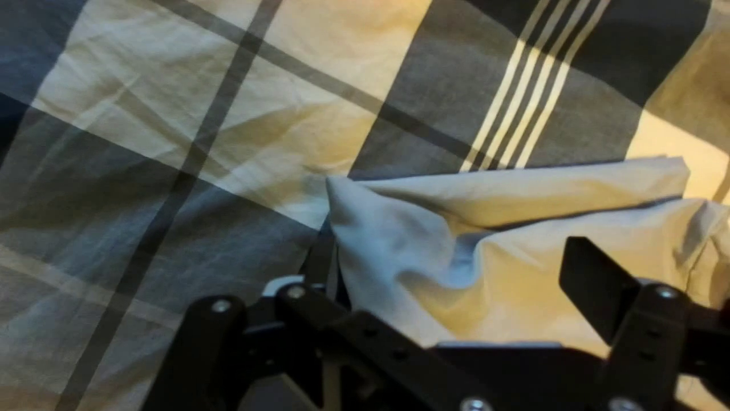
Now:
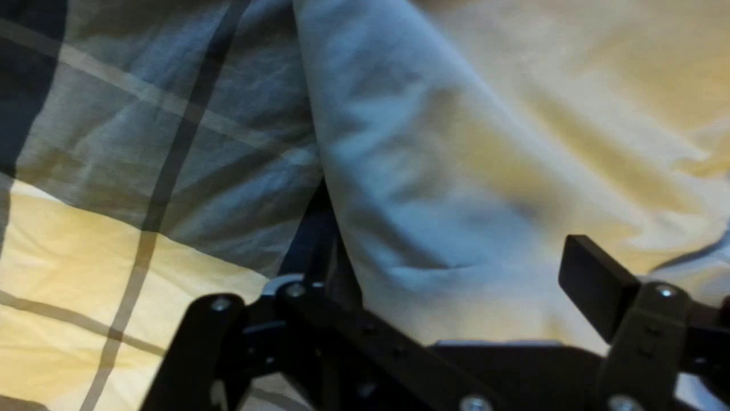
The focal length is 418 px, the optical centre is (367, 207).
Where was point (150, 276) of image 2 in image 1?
out of view
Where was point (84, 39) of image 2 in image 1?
[4, 232]
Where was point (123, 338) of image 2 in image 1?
out of view
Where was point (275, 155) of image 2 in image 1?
hidden
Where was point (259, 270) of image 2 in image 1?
out of view
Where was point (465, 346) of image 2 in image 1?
on the gripper
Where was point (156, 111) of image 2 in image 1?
[78, 301]
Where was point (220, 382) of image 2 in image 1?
on the gripper
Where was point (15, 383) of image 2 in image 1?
out of view
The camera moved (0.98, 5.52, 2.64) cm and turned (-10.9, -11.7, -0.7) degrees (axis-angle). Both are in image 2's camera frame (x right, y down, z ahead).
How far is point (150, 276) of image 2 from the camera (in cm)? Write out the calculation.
In image 1: out of view, so can't triangulate
Depth by eye ≈ 25.6 cm
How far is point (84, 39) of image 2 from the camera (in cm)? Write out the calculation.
In image 1: (4, 232)
Lens distortion: small
Without the rotation = (4, 232) rotated by (10.9, 11.7, 0.7) degrees = (131, 150)
Shift in y = 150 - 39 = 111 px
Pixels from centre = 150 - 207 = -57 px
Depth = (focal length · move down - pixels from centre · move ahead) / shift = (418 · 5.52 - (-57) · 2.64) / 111 = (2307.36 - (-150.48)) / 111 = 2457.84 / 111 = 22.1 cm
